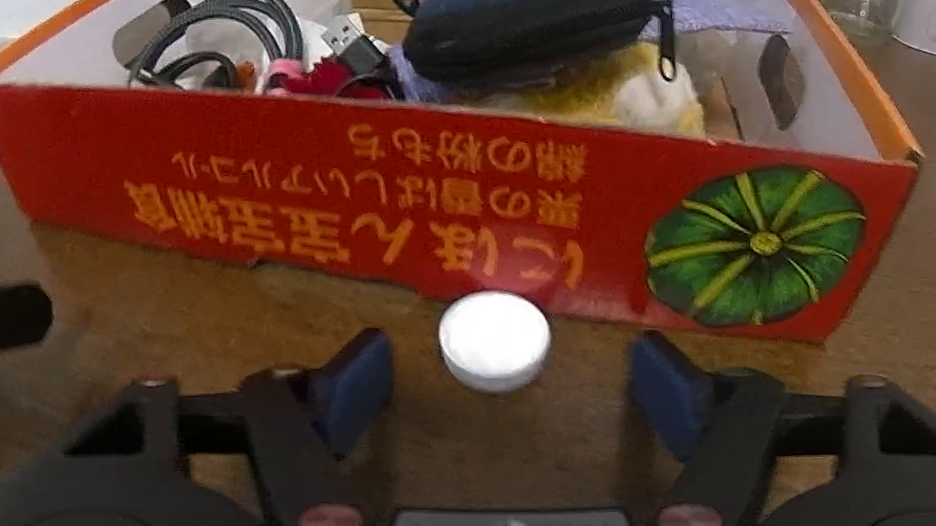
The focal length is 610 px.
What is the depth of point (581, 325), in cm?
18.2
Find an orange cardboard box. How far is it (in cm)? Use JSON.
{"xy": [760, 225], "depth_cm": 14.9}
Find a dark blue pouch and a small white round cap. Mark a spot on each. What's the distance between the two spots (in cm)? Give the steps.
Dark blue pouch: pixel (518, 13), depth ~ 14.6 cm
Small white round cap: pixel (495, 336), depth ~ 16.5 cm
Difference in the image plane ~ 8.4 cm
Depth difference = 16.5 - 14.6 = 1.9 cm
Total distance = sqrt(difference in the image plane**2 + depth difference**2) = sqrt(8.4**2 + 1.9**2) = 8.6 cm
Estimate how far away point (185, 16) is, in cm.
26.1
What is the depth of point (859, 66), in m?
0.174
